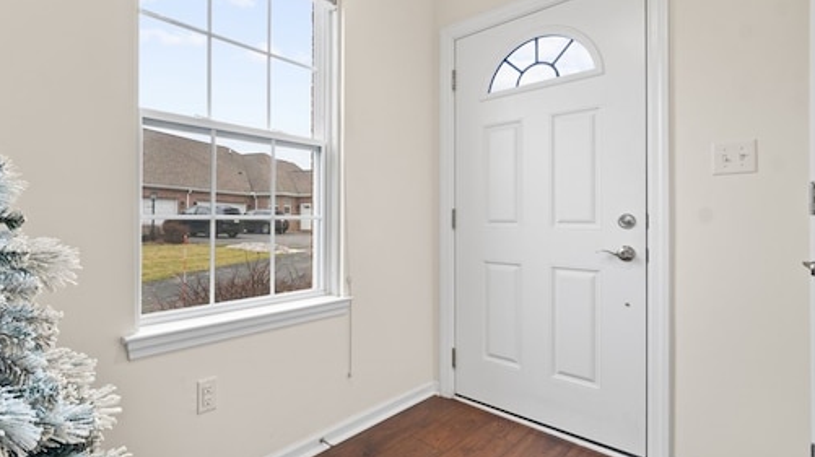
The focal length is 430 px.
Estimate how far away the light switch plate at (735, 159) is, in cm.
160.8
